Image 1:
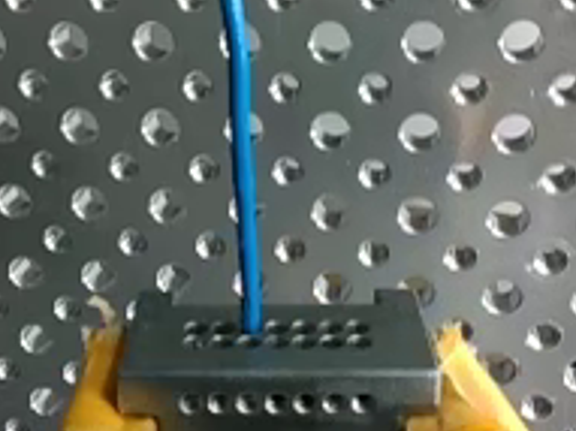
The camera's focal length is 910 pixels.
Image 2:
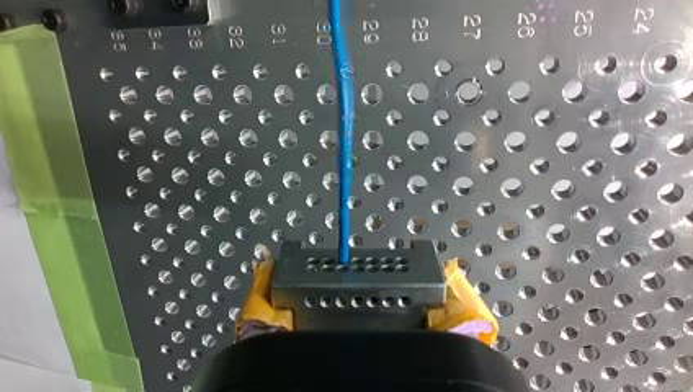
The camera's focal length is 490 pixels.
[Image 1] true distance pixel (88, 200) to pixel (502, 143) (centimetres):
10.0
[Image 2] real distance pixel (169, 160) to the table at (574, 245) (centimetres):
19.5
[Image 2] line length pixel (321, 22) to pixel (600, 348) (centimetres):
19.3
